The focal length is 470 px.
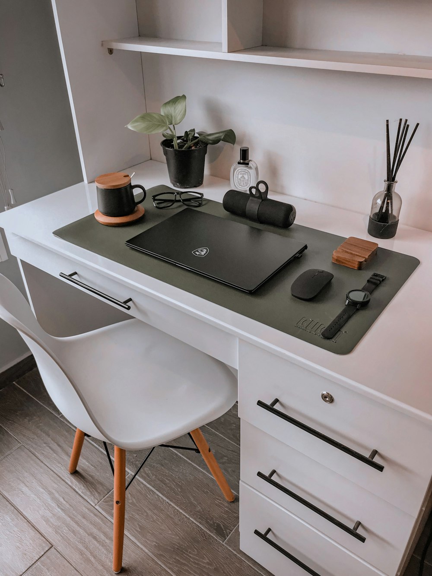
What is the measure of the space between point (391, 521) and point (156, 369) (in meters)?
0.68

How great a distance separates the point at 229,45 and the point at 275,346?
78 centimetres

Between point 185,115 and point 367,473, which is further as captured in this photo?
point 185,115

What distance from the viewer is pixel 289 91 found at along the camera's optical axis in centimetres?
134

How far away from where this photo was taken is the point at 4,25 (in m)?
1.52

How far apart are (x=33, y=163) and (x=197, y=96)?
0.67 meters

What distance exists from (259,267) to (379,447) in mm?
461

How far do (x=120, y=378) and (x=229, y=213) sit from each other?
0.56 metres

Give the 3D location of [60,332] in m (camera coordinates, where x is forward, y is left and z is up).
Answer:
(1.73, 0.57, -0.16)

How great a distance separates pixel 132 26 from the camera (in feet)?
5.11

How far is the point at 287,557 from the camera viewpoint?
119cm

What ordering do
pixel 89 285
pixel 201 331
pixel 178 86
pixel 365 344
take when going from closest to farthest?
1. pixel 365 344
2. pixel 201 331
3. pixel 89 285
4. pixel 178 86

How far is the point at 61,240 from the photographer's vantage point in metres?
1.29

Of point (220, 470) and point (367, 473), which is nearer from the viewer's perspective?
point (367, 473)

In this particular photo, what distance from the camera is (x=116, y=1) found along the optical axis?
148 centimetres

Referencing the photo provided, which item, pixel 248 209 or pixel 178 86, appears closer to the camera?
pixel 248 209

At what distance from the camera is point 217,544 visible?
1.41 m

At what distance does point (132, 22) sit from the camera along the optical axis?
5.10ft

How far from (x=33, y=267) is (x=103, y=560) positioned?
36.2 inches

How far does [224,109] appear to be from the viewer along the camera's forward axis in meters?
1.50

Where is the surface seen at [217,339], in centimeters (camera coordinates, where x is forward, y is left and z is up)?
(103, 0, -11)

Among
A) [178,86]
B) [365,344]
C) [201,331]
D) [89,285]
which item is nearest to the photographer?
[365,344]

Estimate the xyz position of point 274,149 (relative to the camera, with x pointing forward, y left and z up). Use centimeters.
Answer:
(145, -18, 42)
